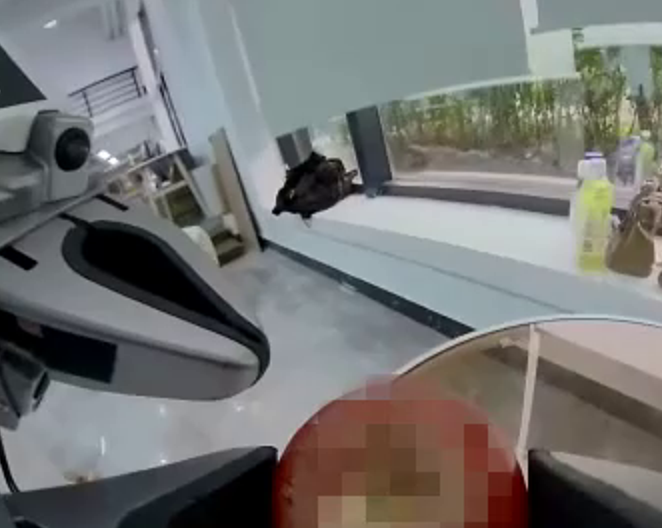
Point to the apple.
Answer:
[399, 511]

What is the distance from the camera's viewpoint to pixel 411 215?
3.768 ft

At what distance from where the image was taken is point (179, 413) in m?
1.24

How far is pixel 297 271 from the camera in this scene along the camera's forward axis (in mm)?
2164

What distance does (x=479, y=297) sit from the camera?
84.3 centimetres

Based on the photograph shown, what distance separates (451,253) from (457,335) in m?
0.37

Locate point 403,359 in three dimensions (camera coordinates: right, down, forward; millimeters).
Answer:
(267, 361, 1080)

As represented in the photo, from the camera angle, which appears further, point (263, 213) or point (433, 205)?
point (263, 213)

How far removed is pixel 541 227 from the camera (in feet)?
2.47

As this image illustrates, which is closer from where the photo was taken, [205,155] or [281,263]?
[281,263]

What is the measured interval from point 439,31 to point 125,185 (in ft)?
16.93

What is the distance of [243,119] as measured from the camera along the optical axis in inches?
84.75

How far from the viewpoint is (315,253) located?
1.88 m

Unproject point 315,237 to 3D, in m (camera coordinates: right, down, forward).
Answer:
(-0.092, -0.154, 1.747)

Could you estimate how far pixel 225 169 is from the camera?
2.77m

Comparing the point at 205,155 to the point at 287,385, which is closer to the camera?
the point at 287,385

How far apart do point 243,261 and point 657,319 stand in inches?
109.81

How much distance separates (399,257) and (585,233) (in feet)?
2.26
